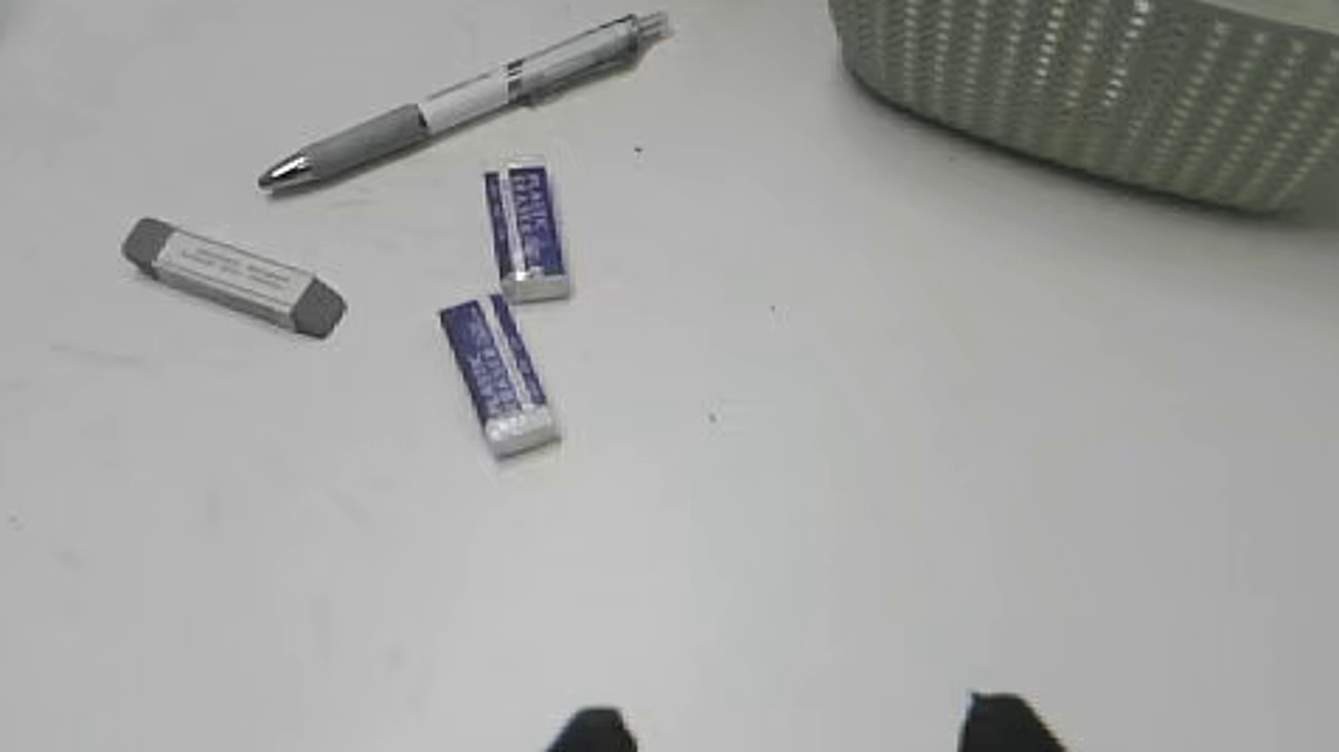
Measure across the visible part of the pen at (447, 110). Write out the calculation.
True size ≈ 14.6 cm
Endpoints: (259, 185), (666, 25)
Size in pixels = √((666 − 259)² + (185 − 25)²) = 437 px
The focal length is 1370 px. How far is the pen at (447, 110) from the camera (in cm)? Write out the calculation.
Distance = focal length × true size / size in pixels = 1370 × 14.6 / 437 = 45.8 cm
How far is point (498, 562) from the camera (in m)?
0.39
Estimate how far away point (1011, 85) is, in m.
0.43
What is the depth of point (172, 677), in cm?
36.5
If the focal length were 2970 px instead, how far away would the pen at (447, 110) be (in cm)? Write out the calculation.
Distance = focal length × true size / size in pixels = 2970 × 14.6 / 437 = 99.2 cm
